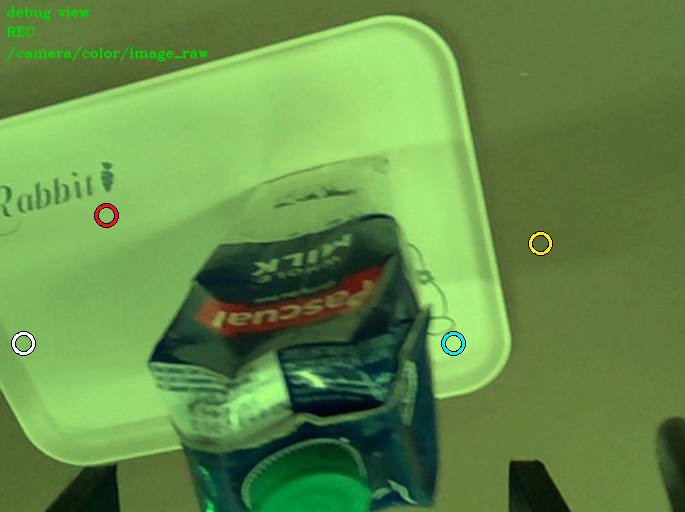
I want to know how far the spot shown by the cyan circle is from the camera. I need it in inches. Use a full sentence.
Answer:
The spot shown by the cyan circle appears at a camera distance of 15.2 inches.
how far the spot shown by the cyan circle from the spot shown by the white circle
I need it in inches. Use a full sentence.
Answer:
As the crow flies, the spot shown by the cyan circle to the spot shown by the white circle is 10.1 inches.
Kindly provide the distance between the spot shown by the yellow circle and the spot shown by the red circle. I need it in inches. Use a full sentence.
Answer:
Measured in 3D, the distance from the spot shown by the yellow circle to the spot shown by the red circle is 9.5 inches.
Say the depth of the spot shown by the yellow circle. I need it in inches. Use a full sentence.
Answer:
In camera coordinates, the spot shown by the yellow circle has a depth of 14.3 inches.
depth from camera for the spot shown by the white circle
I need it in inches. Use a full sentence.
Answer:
From where the picture was taken, the spot shown by the white circle is about 15.9 inches away.
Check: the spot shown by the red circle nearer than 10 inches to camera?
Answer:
no
